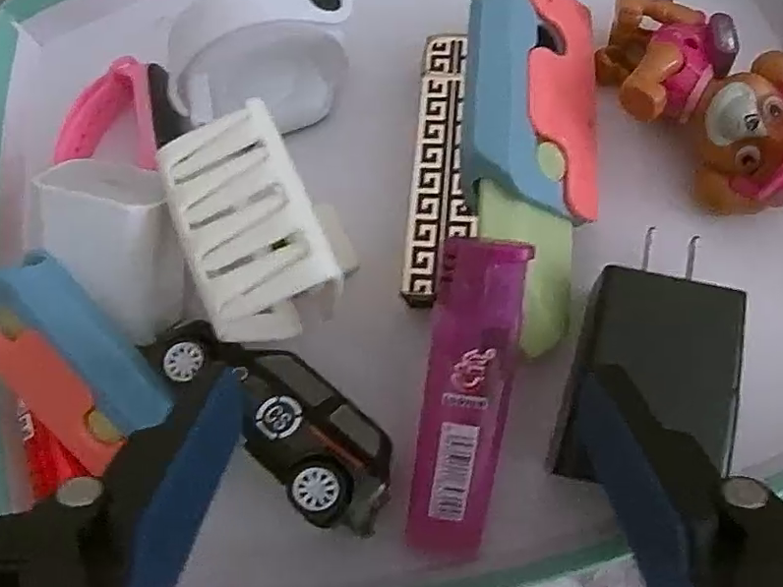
If the black toy car tows the magenta plastic lighter behind it, which way is the pair heading in the image, right or left?
=> left
If a crop box centered on the black toy car were slid until it was centered on the magenta plastic lighter, would it slide right or left?
=> right
